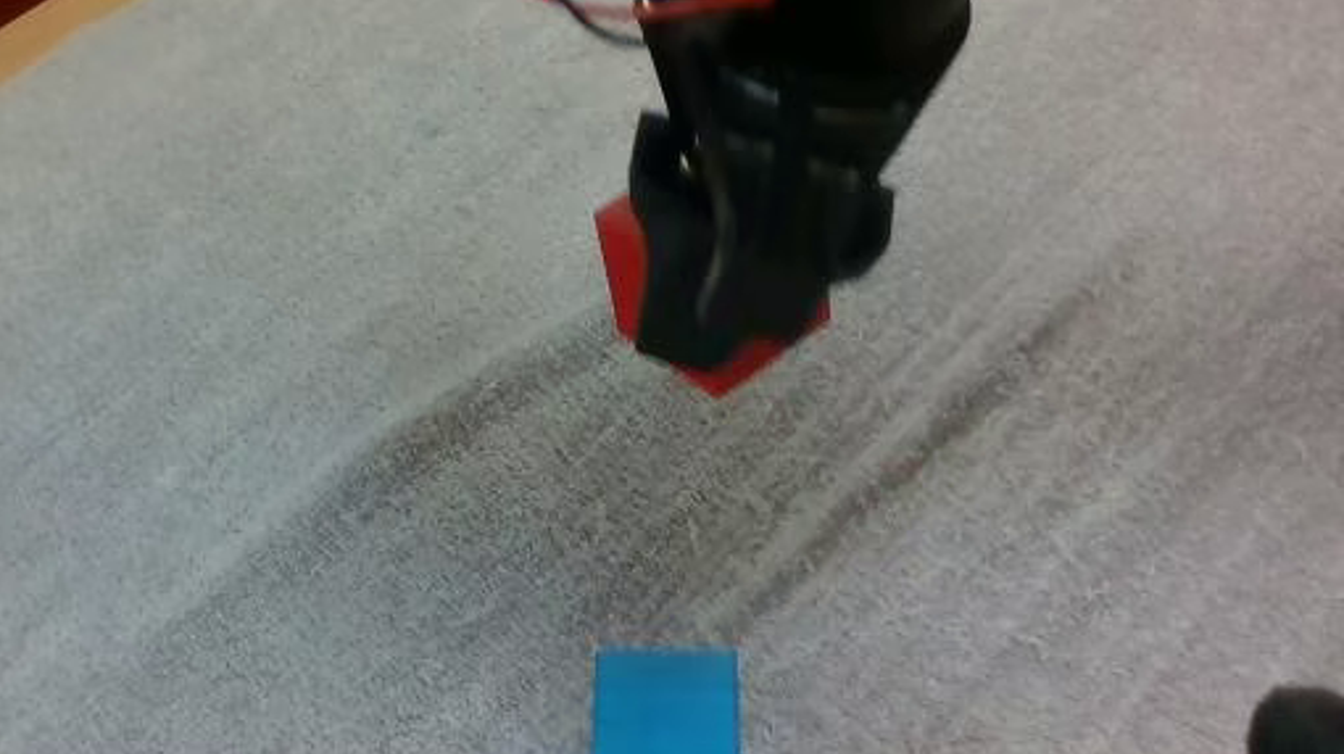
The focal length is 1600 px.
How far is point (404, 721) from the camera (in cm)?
48.4
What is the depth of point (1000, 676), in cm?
46.9
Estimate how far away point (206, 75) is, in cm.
72.0
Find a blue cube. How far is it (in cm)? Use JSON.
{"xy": [668, 705], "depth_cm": 43.4}
